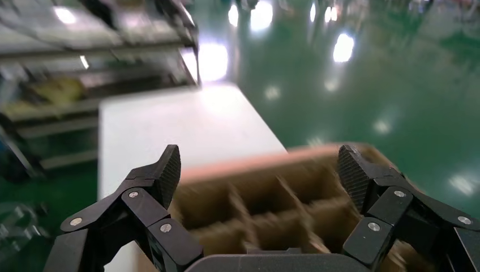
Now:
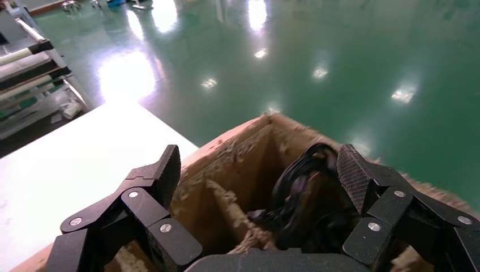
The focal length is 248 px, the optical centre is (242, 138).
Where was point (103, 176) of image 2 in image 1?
[211, 137]
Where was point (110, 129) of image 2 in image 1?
[219, 106]
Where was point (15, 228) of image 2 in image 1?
[151, 147]
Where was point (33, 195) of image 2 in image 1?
[163, 131]
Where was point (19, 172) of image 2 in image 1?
[154, 112]
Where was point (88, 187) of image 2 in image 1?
[200, 140]
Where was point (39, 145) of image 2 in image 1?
[168, 99]
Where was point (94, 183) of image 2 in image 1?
[204, 139]
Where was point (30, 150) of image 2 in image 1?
[162, 100]
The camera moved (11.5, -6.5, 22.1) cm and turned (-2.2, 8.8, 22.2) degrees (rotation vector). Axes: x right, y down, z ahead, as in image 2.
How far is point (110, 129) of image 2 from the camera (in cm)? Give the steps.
Same point in image 1: (219, 106)
Lens distortion: small
With the camera's turn undone = (219, 106) rotated by (2.2, -8.8, -22.2) degrees = (168, 114)
Disparity in x = 168 - 110 = 58 px
Pixels from centre = 168 - 242 = -74 px
Depth = (focal length * move right - pixels from centre * move ahead) / disparity = (248 * 11.5 - (-74) * 22.1) / 58 = (2852 - (-1635.4)) / 58 = 4487.4 / 58 = 77.4 cm
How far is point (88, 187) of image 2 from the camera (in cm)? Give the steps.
Same point in image 1: (200, 140)
Lens distortion: small
With the camera's turn undone = (200, 140) rotated by (2.2, -8.8, -22.2) degrees = (163, 154)
Disparity in x = 163 - 88 = 75 px
Pixels from centre = 163 - 242 = -79 px
Depth = (focal length * move right - pixels from centre * move ahead) / disparity = (248 * 11.5 - (-79) * 22.1) / 75 = (2852 - (-1745.9)) / 75 = 4597.9 / 75 = 61.3 cm
